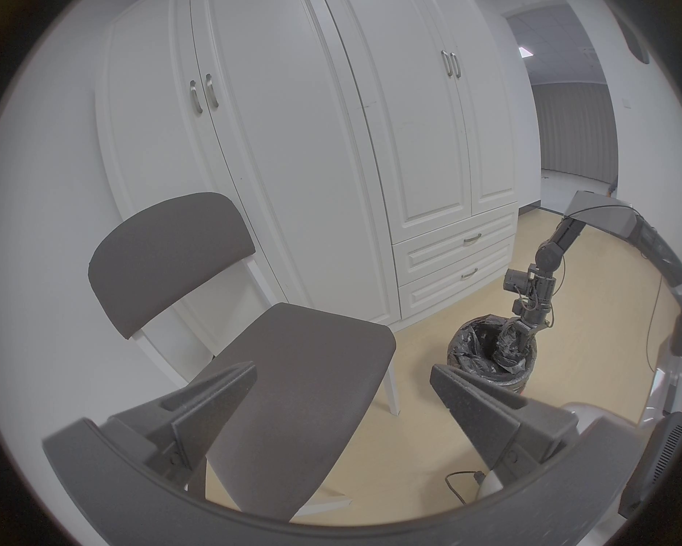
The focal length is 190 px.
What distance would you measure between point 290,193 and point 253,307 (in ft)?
1.278

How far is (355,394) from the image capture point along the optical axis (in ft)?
0.824

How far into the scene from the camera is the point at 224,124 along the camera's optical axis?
0.359m

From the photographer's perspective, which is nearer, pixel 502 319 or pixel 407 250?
pixel 502 319

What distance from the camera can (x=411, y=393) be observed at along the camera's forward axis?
587mm

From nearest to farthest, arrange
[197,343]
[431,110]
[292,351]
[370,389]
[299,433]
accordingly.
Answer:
[299,433] < [370,389] < [292,351] < [431,110] < [197,343]

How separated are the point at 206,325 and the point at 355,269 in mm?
569

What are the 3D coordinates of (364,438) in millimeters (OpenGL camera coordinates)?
(78, -549, -495)

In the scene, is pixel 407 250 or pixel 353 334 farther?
pixel 407 250

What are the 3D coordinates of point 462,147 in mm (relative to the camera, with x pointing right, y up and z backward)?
(449, 465, -535)

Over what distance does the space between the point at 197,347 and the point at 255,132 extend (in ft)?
2.625

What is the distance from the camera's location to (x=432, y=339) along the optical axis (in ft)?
2.487

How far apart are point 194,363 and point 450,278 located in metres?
1.226

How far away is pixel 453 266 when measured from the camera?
0.762 m

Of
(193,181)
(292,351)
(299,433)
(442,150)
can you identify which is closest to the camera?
(299,433)

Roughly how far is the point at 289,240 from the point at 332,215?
0.484 ft

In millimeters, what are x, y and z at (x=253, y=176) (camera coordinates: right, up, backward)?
(-234, 257, -443)

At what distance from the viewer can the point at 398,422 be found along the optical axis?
20.18 inches

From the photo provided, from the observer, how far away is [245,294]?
1.876 feet

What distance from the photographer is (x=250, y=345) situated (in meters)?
0.400

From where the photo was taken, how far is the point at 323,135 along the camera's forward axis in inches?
17.25

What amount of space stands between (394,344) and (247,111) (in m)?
0.645

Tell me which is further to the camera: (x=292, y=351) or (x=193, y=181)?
(x=193, y=181)
